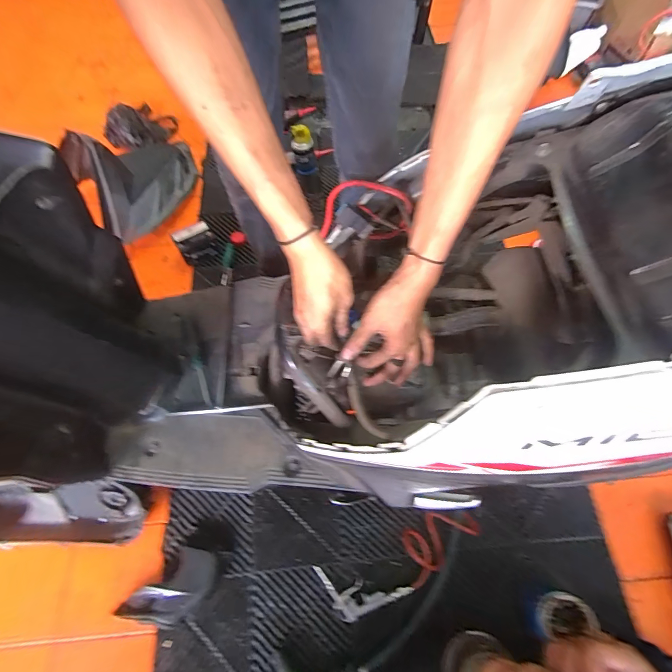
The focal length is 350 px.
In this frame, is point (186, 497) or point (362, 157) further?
point (186, 497)

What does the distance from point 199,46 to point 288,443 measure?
0.508m

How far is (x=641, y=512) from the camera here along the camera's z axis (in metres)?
0.821

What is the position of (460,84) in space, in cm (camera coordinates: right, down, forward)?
(10.0, -20.2, 28.0)

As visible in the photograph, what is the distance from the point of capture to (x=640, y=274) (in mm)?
300

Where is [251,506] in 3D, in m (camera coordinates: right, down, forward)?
(-0.196, 0.393, 0.803)

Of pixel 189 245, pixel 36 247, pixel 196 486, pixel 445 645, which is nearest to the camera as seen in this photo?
pixel 36 247

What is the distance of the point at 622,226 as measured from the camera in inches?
12.47

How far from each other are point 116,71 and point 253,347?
61.11 inches

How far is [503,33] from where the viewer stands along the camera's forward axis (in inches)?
9.75

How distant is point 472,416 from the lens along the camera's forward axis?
1.061ft

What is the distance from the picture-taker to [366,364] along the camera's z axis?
444 mm

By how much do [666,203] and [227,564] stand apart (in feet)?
2.999

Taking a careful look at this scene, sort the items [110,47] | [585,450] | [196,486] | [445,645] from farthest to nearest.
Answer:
[110,47], [445,645], [196,486], [585,450]

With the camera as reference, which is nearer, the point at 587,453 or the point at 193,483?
the point at 587,453

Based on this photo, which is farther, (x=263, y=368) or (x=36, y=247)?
(x=263, y=368)

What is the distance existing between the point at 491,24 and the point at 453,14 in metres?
2.278

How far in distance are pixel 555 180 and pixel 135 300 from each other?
2.332 ft

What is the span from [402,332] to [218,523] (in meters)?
0.666

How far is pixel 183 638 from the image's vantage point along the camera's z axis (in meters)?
0.698

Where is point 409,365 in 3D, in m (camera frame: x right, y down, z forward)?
(0.099, 0.040, 0.469)

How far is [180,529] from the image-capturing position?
0.783m

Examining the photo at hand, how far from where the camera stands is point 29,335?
1.448 ft
